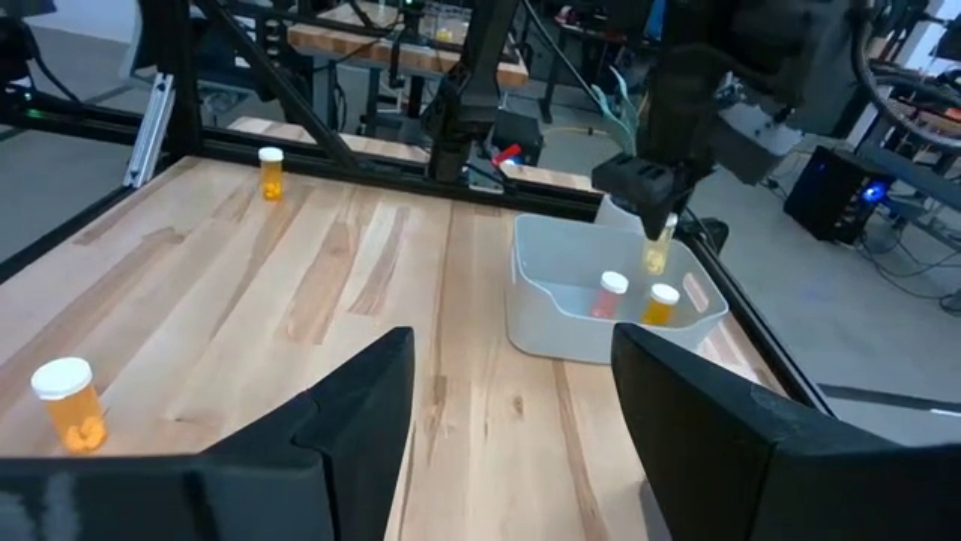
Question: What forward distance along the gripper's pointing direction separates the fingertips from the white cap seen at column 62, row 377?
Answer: approx. 139 millimetres

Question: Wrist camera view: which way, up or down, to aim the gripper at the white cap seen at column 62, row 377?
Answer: down

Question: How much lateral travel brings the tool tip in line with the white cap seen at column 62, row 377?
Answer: left 247 millimetres

